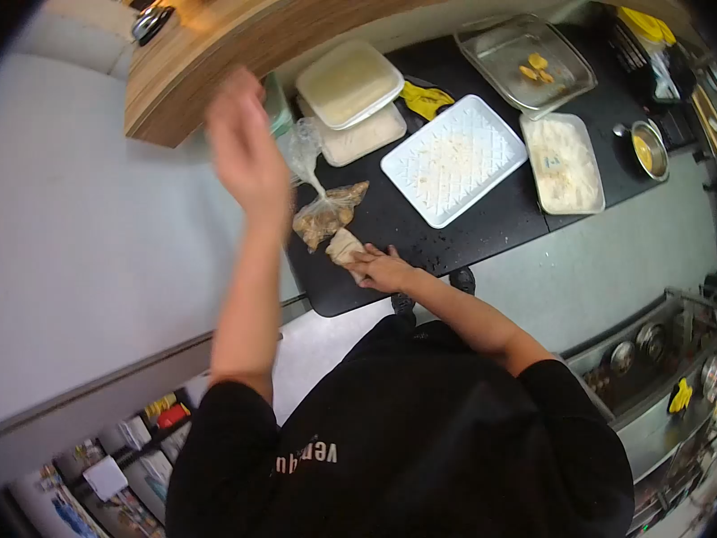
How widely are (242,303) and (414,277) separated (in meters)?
0.287

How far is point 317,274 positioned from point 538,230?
541mm

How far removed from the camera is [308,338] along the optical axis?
1.502 meters

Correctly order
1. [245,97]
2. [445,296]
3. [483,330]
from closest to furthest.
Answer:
[245,97] < [483,330] < [445,296]

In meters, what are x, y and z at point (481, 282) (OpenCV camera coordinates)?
(0.626, 0.062, 1.307)

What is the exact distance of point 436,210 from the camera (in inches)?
23.08

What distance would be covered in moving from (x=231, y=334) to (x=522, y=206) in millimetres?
620

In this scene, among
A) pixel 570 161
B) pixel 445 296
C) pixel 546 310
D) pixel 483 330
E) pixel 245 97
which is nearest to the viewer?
pixel 245 97

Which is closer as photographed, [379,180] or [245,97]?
[245,97]

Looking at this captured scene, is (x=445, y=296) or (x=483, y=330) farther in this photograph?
(x=445, y=296)

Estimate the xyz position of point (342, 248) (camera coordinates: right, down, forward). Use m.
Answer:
(-0.037, -0.046, 0.614)

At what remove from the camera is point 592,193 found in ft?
1.538

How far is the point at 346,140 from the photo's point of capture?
601 millimetres

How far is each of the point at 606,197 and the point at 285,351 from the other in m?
1.611

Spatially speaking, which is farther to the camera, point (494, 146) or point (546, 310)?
point (546, 310)

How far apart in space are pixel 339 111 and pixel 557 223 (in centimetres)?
56.8

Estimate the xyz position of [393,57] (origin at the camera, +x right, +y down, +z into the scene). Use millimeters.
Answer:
(93, -590, 593)

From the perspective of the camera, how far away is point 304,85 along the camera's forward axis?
1.740 ft

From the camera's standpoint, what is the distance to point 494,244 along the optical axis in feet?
1.830

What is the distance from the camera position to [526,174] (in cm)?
53.1

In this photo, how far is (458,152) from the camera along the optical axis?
0.564 metres

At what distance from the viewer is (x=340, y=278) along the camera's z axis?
24.92 inches

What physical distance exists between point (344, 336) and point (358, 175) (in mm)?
1036
